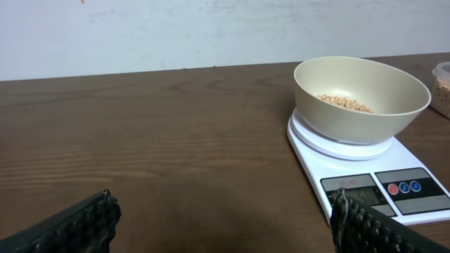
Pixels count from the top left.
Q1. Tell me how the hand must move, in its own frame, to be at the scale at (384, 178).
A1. Right 19.5 centimetres, then down 10.6 centimetres, then forward 15.1 centimetres.

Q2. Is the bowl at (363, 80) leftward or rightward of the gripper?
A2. Right.

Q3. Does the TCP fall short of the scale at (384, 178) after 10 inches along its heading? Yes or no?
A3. No.

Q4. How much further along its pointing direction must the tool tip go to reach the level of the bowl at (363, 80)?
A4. About 28.9 centimetres.

